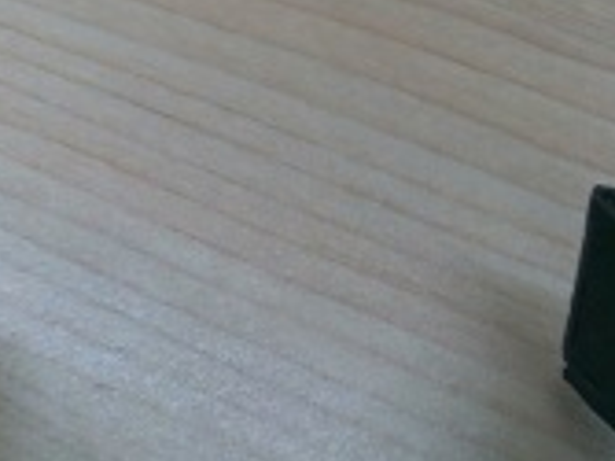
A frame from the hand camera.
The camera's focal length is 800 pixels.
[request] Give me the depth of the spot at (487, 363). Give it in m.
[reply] 0.113
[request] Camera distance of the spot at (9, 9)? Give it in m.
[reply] 0.129
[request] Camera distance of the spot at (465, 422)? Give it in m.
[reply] 0.110
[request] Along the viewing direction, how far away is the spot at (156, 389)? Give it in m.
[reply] 0.106
